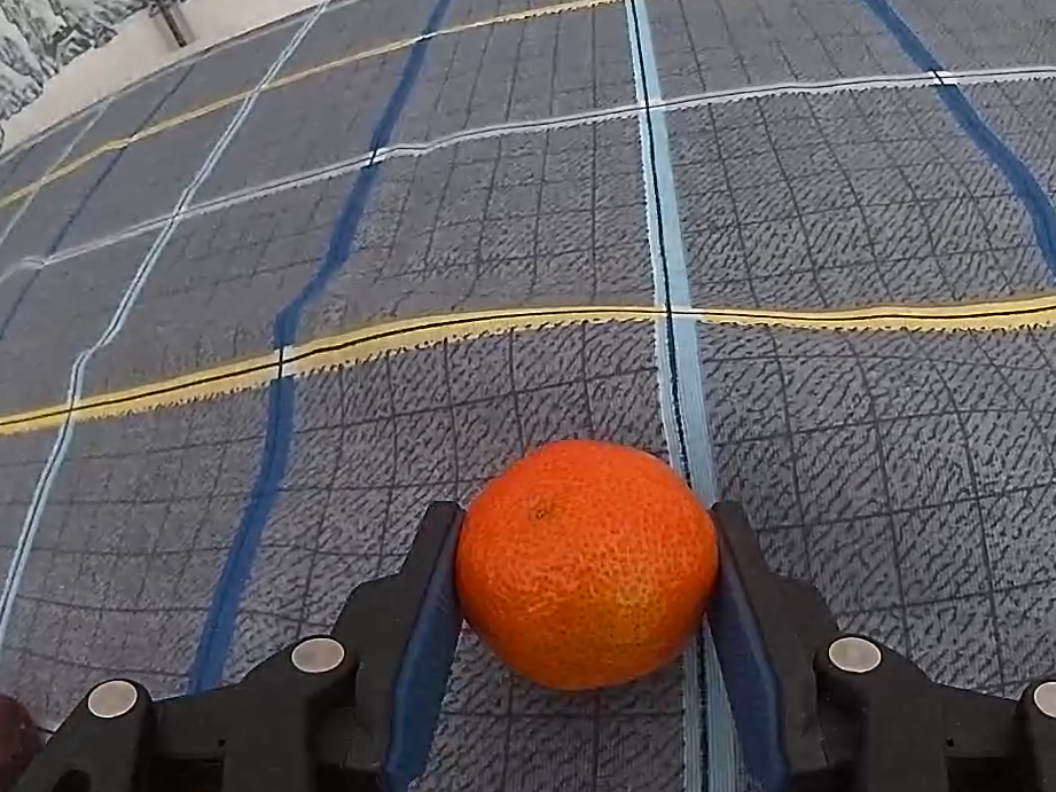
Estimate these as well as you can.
Prompt: Determine whether the orange seen at (587, 550) is wider than 9 cm. True or false?
Response: false

Prompt: Work out how far the orange seen at (587, 550) is from the camera's viewpoint.
Response: approx. 9.5 cm

